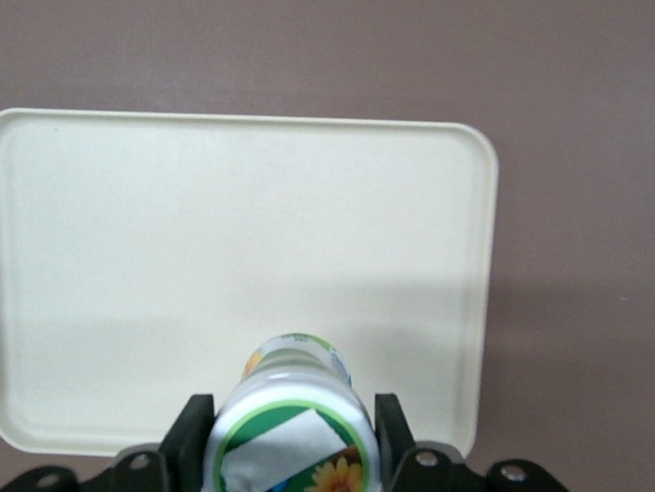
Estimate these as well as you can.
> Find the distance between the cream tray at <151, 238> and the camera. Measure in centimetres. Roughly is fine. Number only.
36
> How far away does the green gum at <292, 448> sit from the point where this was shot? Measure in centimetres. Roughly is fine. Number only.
14
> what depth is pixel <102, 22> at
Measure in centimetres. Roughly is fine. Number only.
34
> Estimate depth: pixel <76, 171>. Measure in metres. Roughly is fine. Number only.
0.35
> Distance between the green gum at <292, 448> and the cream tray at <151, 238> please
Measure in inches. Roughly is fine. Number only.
10
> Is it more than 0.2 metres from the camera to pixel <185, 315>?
Yes.
